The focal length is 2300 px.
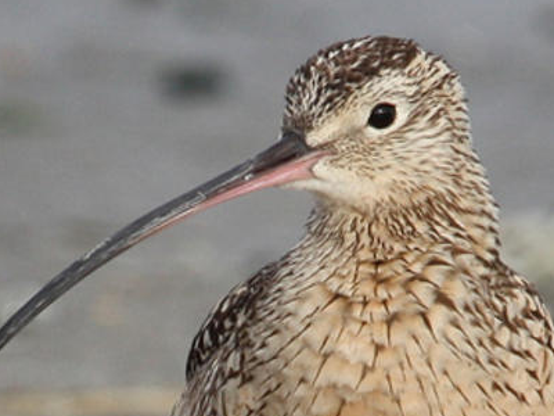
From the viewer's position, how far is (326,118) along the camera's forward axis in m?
4.81

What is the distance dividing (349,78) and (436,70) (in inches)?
9.9

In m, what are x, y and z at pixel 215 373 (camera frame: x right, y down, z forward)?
(-0.14, 0.37, 5.12)

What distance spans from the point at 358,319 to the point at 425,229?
28 cm

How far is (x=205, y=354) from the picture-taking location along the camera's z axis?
543 cm

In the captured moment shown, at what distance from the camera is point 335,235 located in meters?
4.96

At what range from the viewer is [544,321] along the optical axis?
505 cm

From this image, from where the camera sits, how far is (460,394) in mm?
4760

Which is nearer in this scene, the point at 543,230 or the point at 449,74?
the point at 449,74

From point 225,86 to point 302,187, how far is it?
18.3 ft

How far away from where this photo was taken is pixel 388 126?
4.86 meters

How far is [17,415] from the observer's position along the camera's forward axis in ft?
23.2

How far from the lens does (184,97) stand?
33.8 feet

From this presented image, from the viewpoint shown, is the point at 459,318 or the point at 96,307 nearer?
the point at 459,318

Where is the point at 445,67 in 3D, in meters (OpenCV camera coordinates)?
(0.37, -0.31, 5.00)

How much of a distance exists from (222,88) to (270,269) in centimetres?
513

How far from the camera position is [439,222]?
4988 mm

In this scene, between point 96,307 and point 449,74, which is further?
point 96,307

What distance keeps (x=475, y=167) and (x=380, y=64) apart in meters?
0.37

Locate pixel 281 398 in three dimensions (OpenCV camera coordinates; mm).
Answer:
(10, 401, 4835)

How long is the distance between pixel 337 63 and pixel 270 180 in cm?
29
